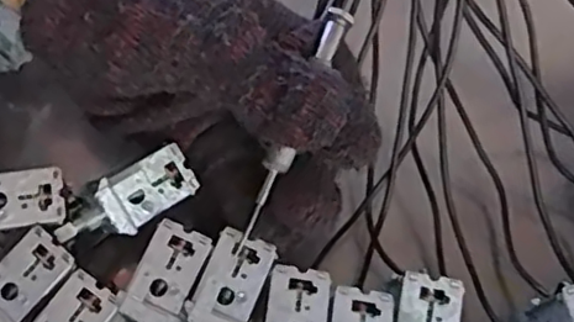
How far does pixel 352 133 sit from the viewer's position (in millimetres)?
248

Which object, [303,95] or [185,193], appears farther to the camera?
[185,193]

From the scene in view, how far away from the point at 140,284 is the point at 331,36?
4.61 inches

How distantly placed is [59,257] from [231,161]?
7.5 centimetres

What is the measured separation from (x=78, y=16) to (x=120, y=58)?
0.073 feet

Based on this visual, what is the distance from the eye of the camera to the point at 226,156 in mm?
277

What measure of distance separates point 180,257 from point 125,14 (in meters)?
0.09

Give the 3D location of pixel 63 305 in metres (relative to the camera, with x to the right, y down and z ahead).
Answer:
(-0.082, 0.053, 0.252)

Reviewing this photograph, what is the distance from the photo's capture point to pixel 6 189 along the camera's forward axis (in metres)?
0.26

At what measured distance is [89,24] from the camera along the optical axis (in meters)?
0.25

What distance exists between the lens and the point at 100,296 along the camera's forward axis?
25.4cm

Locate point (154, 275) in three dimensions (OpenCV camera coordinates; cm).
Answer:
(-4.9, 4.2, 25.5)

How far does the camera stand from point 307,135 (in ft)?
0.78

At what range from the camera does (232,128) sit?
279 mm

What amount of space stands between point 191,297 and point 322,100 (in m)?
0.09

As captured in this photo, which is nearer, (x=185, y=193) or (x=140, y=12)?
(x=140, y=12)

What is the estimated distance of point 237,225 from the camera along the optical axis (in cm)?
26.6

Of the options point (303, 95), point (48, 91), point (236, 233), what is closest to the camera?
point (303, 95)

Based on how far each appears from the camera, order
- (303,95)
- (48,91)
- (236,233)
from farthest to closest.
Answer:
1. (48,91)
2. (236,233)
3. (303,95)

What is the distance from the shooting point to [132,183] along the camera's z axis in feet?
0.86

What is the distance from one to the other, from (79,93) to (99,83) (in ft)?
0.05

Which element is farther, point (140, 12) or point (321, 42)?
point (321, 42)

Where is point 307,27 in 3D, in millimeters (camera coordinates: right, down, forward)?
(8, -50, 269)
